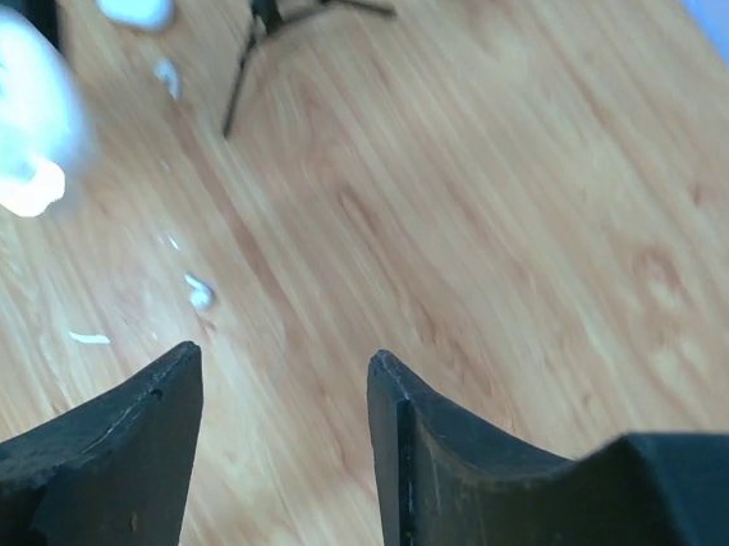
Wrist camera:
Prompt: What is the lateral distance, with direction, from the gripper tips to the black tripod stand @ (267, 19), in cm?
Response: 2.8 cm to the left

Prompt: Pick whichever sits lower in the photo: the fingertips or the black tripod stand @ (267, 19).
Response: the fingertips

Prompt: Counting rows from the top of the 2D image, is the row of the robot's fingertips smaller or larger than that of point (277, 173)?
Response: larger

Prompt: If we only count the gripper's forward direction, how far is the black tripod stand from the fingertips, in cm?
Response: ~40.1 cm

